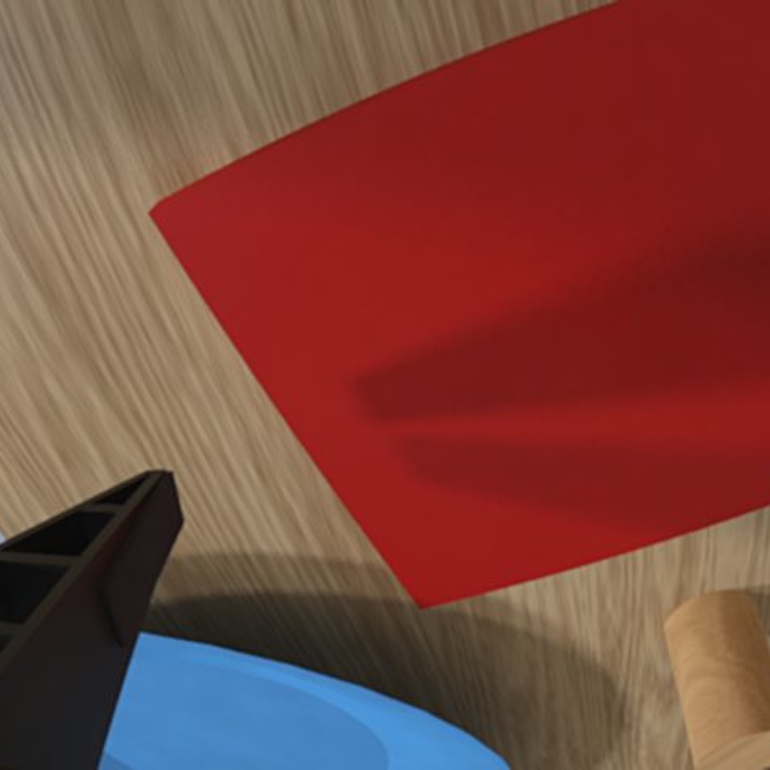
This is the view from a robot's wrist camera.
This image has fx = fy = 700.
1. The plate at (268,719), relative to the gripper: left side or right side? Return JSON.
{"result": "left"}
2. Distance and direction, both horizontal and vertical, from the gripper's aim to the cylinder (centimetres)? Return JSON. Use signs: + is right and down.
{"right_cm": 6.1, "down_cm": 6.2}
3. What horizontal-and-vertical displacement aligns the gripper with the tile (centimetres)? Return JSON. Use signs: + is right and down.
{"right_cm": 1.0, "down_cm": -2.9}
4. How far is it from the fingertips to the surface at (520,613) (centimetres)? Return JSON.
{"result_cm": 7.4}
